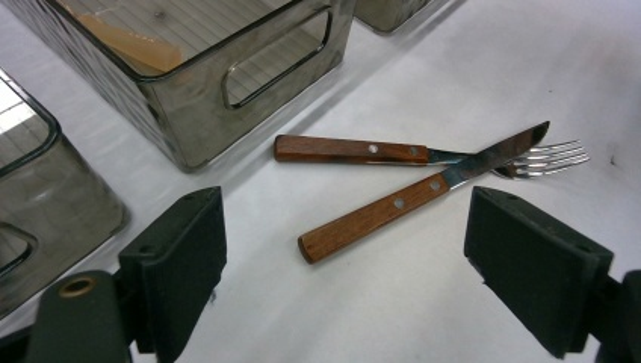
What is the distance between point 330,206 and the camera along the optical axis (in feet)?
0.644

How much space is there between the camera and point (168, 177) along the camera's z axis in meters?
0.193

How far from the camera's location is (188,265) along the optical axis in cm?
7.1

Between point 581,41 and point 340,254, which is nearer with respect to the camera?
point 340,254

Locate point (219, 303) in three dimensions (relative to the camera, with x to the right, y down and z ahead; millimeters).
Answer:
(-50, 61, 164)

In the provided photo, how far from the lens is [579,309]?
64 mm

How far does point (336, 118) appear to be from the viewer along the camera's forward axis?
0.751 ft

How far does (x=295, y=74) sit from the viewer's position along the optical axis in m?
0.209

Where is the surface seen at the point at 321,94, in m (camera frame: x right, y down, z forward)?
(0.001, -0.063, 0.238)

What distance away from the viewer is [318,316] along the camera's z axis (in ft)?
0.546

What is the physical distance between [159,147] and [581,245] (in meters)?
0.197

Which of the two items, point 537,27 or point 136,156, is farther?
point 537,27

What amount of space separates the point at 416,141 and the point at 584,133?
14.0 cm

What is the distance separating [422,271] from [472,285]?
0.096ft

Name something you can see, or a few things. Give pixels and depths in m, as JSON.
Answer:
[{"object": "fork", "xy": [348, 150], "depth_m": 0.206}, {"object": "knife", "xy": [371, 218], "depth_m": 0.185}]

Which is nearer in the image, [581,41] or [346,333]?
[346,333]

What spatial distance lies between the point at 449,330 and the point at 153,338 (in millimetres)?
153

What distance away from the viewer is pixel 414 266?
7.27 inches
